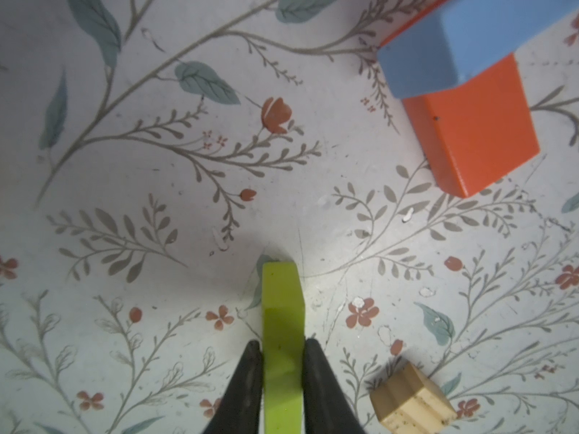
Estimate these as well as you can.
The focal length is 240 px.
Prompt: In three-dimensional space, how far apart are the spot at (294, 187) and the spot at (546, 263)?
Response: 12.8 centimetres

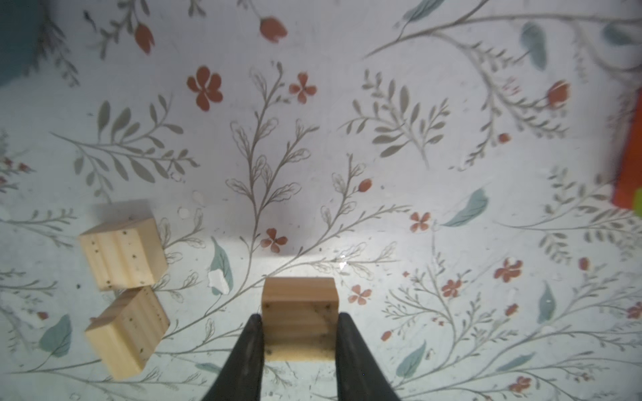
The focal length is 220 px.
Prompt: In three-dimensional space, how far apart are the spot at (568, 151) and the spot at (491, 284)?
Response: 8.1 centimetres

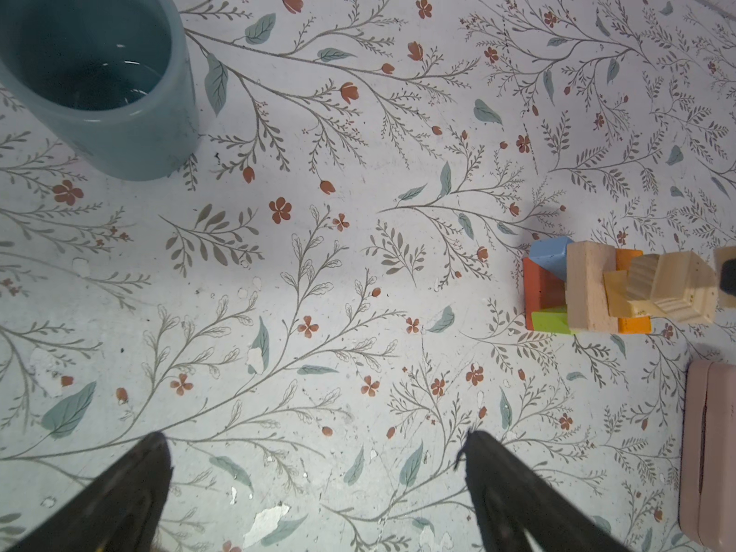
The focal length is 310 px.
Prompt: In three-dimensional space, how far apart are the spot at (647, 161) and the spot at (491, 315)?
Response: 26.2 centimetres

